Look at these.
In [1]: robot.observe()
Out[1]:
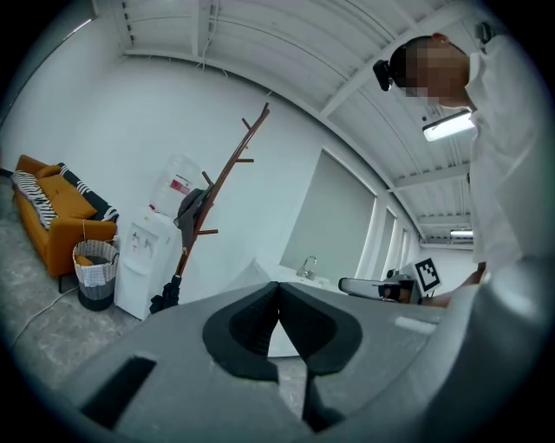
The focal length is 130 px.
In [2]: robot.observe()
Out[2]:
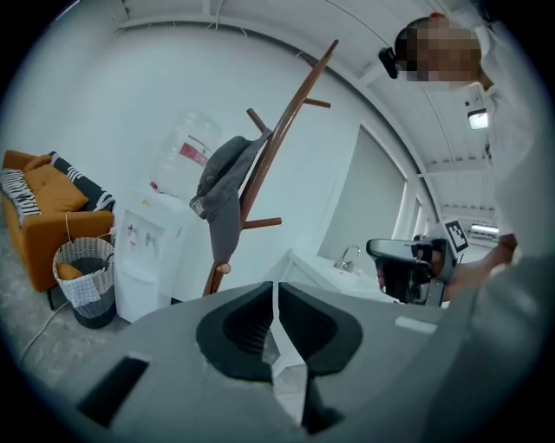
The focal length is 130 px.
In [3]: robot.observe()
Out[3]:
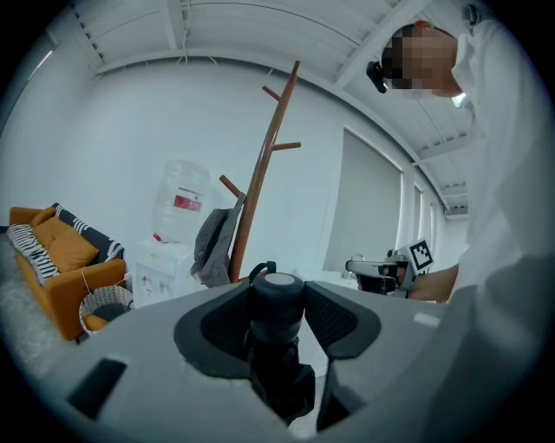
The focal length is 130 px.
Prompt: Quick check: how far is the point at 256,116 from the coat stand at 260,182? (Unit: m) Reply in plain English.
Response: roughly 1.05 m

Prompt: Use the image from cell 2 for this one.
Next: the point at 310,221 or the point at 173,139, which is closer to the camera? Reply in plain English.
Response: The point at 173,139 is nearer the lens.

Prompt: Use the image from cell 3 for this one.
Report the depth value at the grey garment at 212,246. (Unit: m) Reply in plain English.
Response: Close to 0.28 m.

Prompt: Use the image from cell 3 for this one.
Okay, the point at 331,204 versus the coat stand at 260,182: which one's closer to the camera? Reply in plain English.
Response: Closer: the coat stand at 260,182

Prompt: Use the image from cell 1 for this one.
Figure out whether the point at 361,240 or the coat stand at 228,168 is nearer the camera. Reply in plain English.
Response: The closer one is the coat stand at 228,168.

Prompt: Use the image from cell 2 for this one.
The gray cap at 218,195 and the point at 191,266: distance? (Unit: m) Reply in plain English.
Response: Best guess: 0.84 m.

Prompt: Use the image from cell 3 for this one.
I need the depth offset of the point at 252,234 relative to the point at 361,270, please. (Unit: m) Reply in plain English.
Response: It's 0.68 m farther away.

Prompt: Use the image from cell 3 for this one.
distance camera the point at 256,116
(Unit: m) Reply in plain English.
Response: Somewhere near 0.98 m.

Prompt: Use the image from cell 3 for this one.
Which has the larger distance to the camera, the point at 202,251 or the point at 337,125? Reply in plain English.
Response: It's the point at 337,125.

